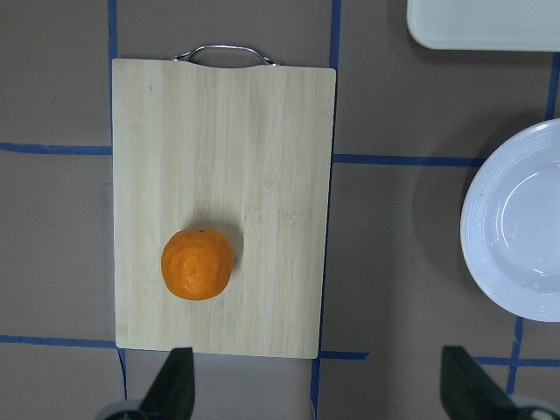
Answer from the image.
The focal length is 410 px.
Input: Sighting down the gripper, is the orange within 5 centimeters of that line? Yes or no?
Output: No
